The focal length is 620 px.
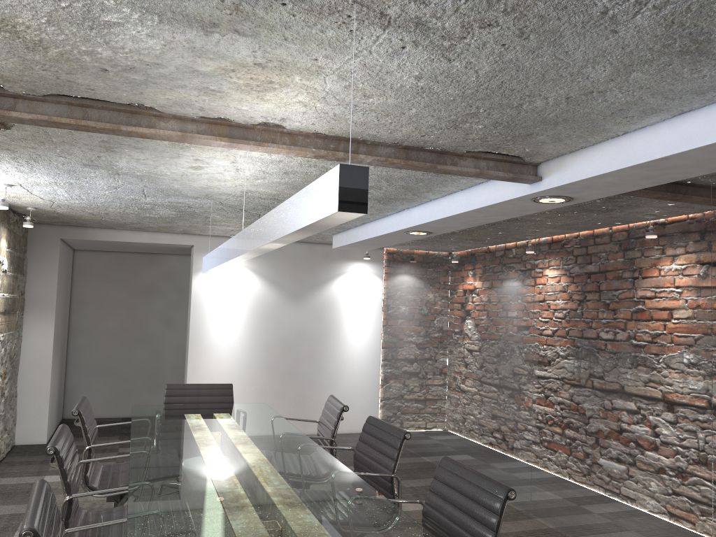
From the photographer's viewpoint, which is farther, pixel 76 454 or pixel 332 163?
pixel 332 163

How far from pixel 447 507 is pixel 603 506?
1.94m

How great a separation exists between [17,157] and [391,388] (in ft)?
15.2

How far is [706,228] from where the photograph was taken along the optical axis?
317cm

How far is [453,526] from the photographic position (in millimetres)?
2212

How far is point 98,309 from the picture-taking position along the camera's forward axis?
7.51 m

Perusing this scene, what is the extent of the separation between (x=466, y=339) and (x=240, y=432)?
8.36 feet

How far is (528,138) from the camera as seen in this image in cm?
262

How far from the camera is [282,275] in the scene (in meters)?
6.91

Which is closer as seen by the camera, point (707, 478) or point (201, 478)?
point (201, 478)

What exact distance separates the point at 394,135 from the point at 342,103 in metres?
0.45

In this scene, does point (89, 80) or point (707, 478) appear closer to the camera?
point (89, 80)

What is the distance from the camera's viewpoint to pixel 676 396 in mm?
3283

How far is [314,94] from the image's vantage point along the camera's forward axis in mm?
2165

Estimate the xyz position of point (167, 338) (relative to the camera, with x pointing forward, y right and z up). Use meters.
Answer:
(7.76, -2.38, -0.87)

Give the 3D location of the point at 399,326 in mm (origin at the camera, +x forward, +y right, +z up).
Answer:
(6771, 454, -638)

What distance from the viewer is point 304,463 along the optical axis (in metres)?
2.79

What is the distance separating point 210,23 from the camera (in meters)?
1.65

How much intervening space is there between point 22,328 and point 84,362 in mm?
1575

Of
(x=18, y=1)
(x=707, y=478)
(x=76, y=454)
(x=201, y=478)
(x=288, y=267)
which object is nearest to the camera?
(x=18, y=1)

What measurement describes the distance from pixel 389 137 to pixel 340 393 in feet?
15.9

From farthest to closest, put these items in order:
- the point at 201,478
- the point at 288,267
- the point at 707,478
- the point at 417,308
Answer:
1. the point at 288,267
2. the point at 417,308
3. the point at 707,478
4. the point at 201,478

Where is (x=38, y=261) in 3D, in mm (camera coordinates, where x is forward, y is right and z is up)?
(6092, -3143, 65)
